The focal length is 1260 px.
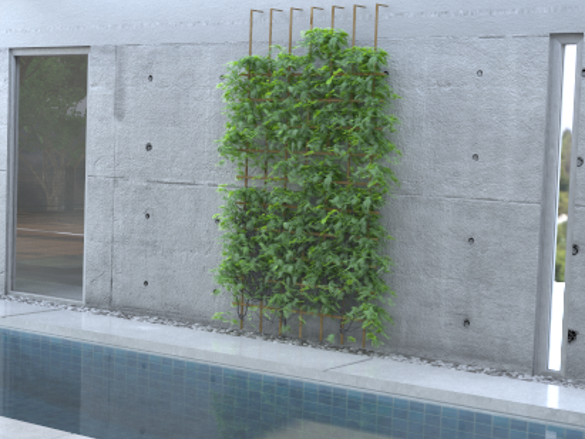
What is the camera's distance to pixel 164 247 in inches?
447

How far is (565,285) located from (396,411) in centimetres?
178

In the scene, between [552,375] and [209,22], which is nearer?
[552,375]

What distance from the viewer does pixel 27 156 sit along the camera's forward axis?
40.7ft

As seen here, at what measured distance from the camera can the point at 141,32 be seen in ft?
37.5

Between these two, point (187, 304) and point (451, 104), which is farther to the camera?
point (187, 304)

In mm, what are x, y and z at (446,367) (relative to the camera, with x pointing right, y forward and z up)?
(1150, 9618, -1110)

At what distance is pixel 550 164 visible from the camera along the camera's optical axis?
9.33 m

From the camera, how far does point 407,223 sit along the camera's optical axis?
32.7 feet

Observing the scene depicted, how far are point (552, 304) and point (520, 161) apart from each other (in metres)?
1.07

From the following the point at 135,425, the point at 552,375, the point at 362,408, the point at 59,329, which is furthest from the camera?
the point at 59,329

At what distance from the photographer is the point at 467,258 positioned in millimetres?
9687

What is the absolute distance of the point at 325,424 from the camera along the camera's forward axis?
7.87 m

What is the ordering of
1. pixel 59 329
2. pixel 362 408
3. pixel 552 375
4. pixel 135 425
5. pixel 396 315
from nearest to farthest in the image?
pixel 135 425, pixel 362 408, pixel 552 375, pixel 396 315, pixel 59 329

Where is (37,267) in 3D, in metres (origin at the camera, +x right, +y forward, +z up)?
(-2.53, 12.39, -0.47)

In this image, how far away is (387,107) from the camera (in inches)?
389

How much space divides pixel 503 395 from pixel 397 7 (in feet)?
10.4

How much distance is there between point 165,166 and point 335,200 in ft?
6.65

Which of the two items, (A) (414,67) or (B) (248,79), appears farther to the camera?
(B) (248,79)

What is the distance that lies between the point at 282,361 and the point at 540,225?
2139 mm

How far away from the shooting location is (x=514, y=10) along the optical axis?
941cm

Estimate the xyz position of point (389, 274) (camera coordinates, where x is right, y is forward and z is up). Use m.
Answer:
(0.75, 9.94, -0.43)

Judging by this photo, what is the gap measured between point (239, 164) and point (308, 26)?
128 centimetres
